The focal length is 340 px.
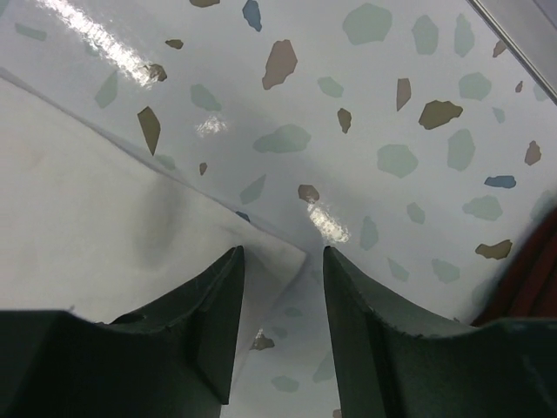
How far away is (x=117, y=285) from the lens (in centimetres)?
14.9

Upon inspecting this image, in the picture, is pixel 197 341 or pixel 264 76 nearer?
pixel 197 341

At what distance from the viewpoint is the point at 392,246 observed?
0.162m

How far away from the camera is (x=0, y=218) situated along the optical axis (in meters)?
0.138

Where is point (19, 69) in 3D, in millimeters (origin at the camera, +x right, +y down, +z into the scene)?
(-101, -55, 129)

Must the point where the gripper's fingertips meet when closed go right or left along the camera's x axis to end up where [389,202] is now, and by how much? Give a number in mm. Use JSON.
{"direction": "right", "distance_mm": 49}

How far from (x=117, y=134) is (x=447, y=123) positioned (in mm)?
143

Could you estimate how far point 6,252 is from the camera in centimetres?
14.1

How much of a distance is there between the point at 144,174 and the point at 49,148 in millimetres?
38

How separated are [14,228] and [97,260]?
0.114ft

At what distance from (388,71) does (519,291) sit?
11.5 centimetres

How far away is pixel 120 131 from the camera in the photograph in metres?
0.137

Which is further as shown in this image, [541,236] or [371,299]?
[541,236]

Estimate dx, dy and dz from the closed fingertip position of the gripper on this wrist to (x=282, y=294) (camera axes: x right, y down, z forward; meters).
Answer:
(0.000, 0.019, 0.010)

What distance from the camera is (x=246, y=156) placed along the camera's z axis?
14.6 centimetres

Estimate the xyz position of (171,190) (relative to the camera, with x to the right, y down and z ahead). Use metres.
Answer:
(-0.048, -0.010, 0.144)

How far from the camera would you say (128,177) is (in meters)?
0.141

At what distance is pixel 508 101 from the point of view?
0.155 m

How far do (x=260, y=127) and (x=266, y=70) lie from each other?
2.3cm

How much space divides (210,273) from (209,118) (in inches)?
2.59

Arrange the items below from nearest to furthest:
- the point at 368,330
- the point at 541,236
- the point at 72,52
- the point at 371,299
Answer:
the point at 368,330, the point at 371,299, the point at 72,52, the point at 541,236

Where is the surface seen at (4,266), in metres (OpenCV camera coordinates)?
(-0.118, 0.022, 0.142)

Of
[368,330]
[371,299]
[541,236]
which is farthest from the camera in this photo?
[541,236]

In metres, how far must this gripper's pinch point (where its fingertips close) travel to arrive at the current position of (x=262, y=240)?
0.012

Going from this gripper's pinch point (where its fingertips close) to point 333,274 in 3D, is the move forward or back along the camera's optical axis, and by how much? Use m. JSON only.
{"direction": "back", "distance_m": 0.031}

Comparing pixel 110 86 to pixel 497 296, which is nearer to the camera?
pixel 110 86

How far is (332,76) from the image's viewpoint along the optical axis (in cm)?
14.4
